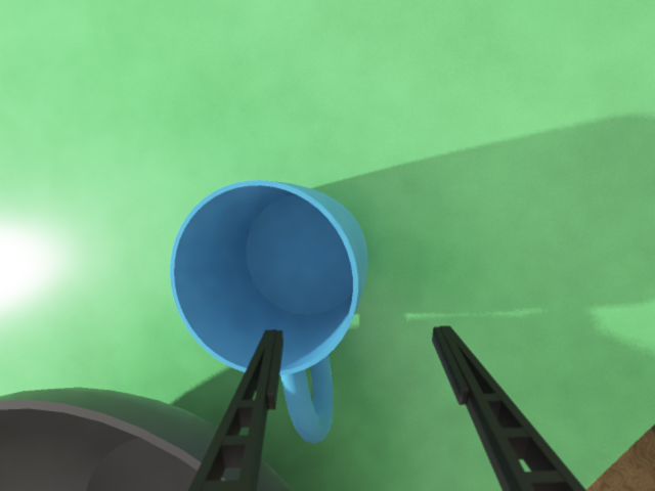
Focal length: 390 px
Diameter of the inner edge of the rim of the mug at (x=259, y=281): 7 centimetres
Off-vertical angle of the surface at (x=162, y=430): 9°
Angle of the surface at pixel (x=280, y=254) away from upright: 90°
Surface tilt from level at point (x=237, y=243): 83°
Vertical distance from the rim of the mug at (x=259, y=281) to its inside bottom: 6 centimetres
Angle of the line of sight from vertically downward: 15°
